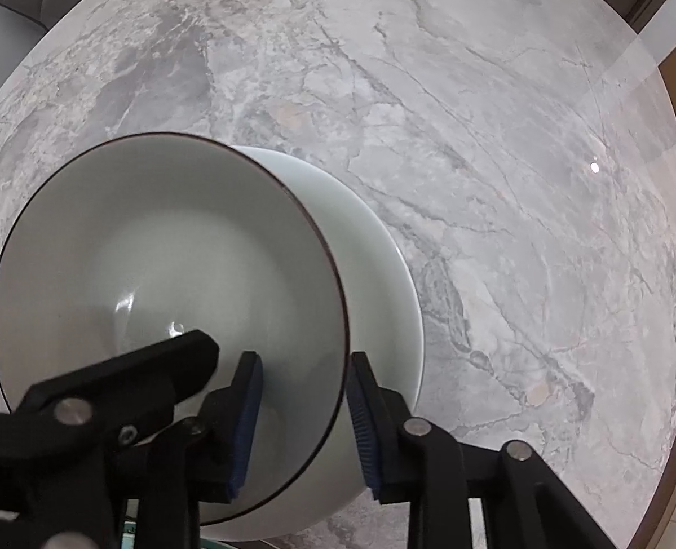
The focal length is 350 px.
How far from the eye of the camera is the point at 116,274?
0.395 ft

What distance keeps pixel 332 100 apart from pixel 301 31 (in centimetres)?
8.2

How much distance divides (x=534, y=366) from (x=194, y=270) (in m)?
0.198

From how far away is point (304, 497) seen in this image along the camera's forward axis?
0.347 ft

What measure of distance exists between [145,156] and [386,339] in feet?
0.352

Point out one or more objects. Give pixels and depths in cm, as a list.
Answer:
- grey bowl (166,278): 12.5 cm
- table (469,108): 22.2 cm
- larger white bowl (385,290): 12.6 cm

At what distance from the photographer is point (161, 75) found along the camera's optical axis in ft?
0.675

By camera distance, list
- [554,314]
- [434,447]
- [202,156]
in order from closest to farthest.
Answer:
[434,447], [202,156], [554,314]

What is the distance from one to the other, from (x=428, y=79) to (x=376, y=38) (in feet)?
0.186

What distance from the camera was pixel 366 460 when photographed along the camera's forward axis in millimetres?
79

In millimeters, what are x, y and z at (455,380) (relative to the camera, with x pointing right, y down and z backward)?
(67, 59, -180)

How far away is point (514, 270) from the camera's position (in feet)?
0.648

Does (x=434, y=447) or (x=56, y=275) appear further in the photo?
(x=56, y=275)

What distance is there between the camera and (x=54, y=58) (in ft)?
0.677

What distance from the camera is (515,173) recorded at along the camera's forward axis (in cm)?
21.3

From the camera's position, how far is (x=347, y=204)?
12.8cm

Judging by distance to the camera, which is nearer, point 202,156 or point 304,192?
point 202,156

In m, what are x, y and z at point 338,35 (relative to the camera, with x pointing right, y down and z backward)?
(0.005, -0.189, -0.227)
